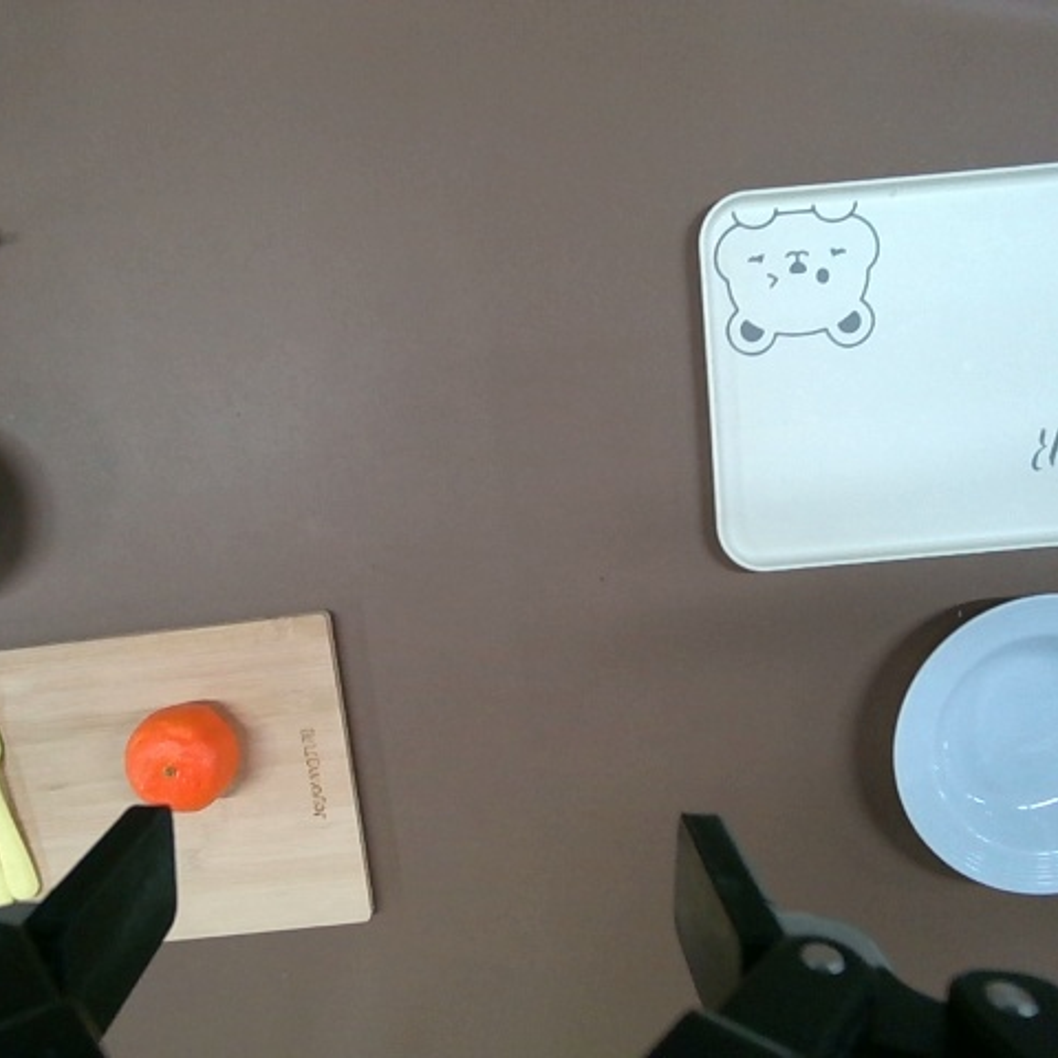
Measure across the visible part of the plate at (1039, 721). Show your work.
Physical size ~ 22.2 cm
Edge pixels: (1037, 596), (1037, 893)
Apparent size = 893 - 596 = 297 px
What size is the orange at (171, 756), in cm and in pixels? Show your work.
Physical size ~ 7.6 cm
Edge pixels: (126, 756), (241, 756)
Apparent size = 241 - 126 = 115 px
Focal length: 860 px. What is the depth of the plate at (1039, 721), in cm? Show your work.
Distance = focal length * physical size / apparent size = 860 * 22.2 / 297 = 64.3 cm
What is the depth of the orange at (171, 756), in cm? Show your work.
Distance = focal length * physical size / apparent size = 860 * 7.6 / 115 = 56.8 cm
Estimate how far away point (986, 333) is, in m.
0.60
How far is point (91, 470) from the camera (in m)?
0.63
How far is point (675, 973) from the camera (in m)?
0.66
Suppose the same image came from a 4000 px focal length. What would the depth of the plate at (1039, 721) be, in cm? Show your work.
Distance = focal length * physical size / apparent size = 4000 * 22.2 / 297 = 299.0 cm
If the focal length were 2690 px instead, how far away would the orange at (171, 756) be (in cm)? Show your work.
Distance = focal length * physical size / apparent size = 2690 * 7.6 / 115 = 177.8 cm
